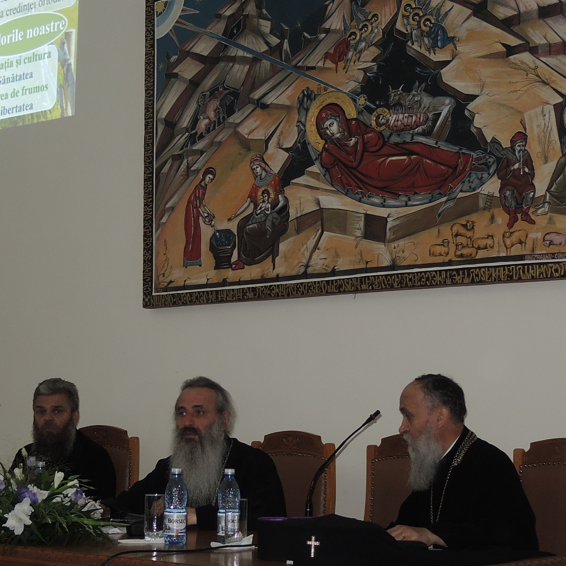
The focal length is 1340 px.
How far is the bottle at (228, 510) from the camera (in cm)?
389.7
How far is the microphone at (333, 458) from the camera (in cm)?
383.5
